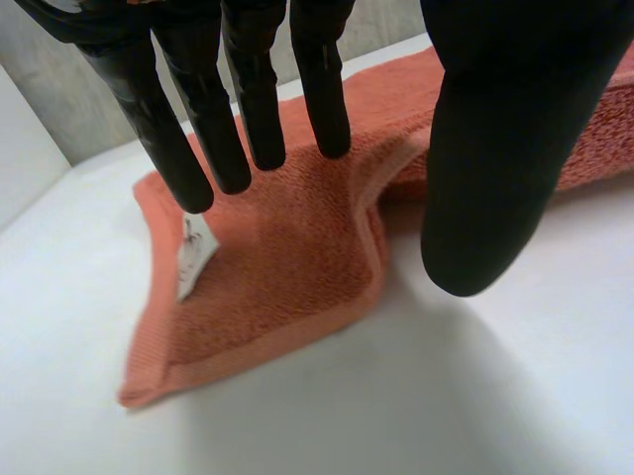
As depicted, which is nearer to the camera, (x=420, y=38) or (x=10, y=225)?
(x=10, y=225)

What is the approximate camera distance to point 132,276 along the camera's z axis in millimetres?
224

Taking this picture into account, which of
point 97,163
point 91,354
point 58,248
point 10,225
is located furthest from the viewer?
point 97,163

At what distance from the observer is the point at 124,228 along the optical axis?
0.299m

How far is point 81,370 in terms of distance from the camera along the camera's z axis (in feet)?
0.537

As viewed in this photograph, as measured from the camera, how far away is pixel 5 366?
18.5 cm

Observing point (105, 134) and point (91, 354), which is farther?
point (105, 134)

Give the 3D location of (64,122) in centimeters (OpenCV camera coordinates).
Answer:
(-40.3, -18.9, 61.3)

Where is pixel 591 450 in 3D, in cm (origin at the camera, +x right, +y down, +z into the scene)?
(6.5, 5.0, 9.1)

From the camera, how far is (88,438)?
0.133 meters

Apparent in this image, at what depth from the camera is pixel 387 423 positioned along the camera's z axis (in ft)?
0.355

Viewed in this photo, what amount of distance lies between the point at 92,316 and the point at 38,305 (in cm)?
6.0

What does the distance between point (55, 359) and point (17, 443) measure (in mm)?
44

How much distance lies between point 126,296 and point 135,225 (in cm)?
10.5

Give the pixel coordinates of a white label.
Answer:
[193,252]

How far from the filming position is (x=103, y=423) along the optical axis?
13.7cm

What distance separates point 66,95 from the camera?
59.6 centimetres

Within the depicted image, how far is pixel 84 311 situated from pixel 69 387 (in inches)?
2.37
